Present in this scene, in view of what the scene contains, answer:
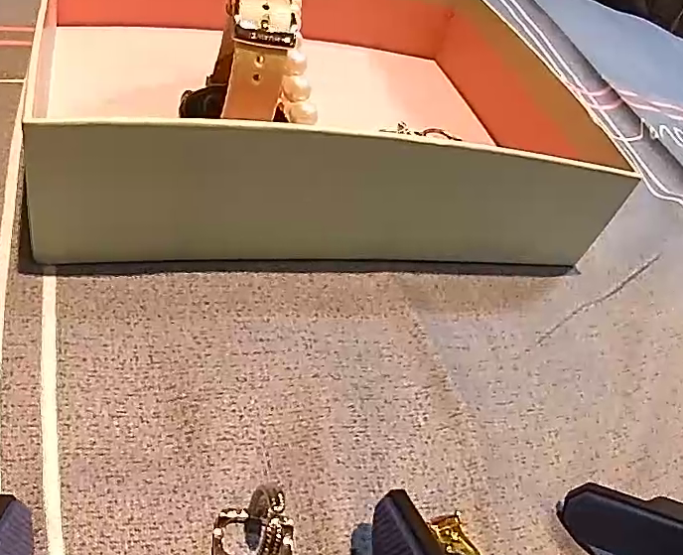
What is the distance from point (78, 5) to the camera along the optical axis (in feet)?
0.76

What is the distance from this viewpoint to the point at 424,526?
0.10 m

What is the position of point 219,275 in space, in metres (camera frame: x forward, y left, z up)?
(0.168, 0.034, 0.001)

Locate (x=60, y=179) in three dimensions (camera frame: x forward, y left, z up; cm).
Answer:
(13.3, 6.6, 2.5)

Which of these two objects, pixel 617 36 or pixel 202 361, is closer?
pixel 202 361

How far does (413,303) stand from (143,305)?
8.0 cm

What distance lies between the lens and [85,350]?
13.6 centimetres

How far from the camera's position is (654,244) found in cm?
25.4

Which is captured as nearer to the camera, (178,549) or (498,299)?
(178,549)

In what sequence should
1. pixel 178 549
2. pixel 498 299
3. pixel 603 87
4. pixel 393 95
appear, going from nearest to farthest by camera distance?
pixel 178 549 < pixel 498 299 < pixel 393 95 < pixel 603 87

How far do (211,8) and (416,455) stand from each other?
0.21 meters

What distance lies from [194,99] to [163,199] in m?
0.08

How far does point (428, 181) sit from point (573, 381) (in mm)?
78

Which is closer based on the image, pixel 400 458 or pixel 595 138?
pixel 400 458

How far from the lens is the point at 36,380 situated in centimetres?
12.6

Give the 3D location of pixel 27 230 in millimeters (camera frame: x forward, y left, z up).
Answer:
(156, 88, 15)

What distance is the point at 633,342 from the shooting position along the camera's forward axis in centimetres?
20.6

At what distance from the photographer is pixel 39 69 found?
14.3 centimetres

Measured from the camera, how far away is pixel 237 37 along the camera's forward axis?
0.561ft

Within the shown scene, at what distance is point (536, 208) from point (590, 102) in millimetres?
206

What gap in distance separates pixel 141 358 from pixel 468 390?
3.49 inches

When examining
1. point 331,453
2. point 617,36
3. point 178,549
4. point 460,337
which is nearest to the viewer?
point 178,549

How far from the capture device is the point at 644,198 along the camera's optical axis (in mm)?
287
